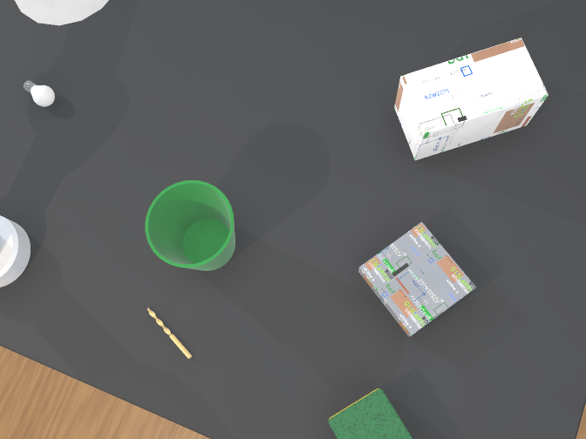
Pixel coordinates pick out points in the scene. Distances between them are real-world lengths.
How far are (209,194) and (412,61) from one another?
28.1 centimetres

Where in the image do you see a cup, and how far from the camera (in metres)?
(191, 226), 0.657 metres

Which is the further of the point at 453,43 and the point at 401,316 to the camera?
the point at 453,43

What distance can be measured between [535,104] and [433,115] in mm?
102

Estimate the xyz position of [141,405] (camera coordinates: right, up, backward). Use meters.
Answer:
(-0.153, -0.189, -0.615)

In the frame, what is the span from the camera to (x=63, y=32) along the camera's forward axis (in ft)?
2.416

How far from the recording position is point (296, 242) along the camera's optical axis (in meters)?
0.648

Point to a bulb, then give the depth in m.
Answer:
(40, 93), 0.690 m

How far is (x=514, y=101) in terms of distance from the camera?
59.3cm

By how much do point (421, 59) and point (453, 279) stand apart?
0.254 m

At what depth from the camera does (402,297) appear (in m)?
0.599

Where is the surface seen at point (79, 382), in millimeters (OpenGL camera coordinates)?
(-453, -347, -1285)

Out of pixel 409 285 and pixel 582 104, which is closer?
pixel 409 285

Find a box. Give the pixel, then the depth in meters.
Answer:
(416, 279), 0.603 meters

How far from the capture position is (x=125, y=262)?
0.655 m

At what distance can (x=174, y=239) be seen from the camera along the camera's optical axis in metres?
0.631

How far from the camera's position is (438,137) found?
0.612m

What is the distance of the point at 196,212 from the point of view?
25.22 inches

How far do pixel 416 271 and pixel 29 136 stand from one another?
46.3 centimetres
